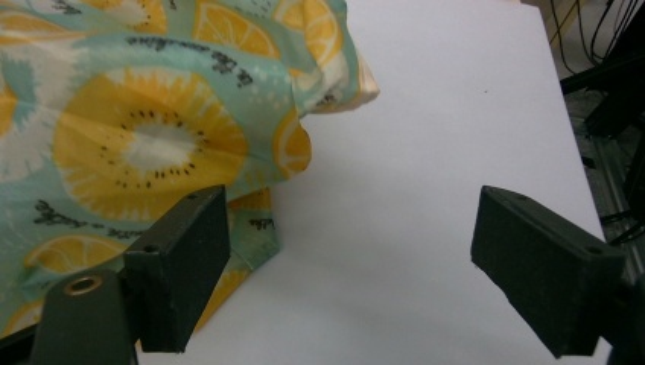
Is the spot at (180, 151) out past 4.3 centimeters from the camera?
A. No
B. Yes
B. Yes
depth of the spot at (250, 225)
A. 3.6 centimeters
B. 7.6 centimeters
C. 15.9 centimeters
C. 15.9 centimeters
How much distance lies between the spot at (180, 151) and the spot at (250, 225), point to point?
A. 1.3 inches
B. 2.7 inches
B. 2.7 inches
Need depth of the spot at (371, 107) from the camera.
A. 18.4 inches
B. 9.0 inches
B. 9.0 inches
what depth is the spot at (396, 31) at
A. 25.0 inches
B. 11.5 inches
B. 11.5 inches
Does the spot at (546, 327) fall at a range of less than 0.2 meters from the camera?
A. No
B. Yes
B. Yes
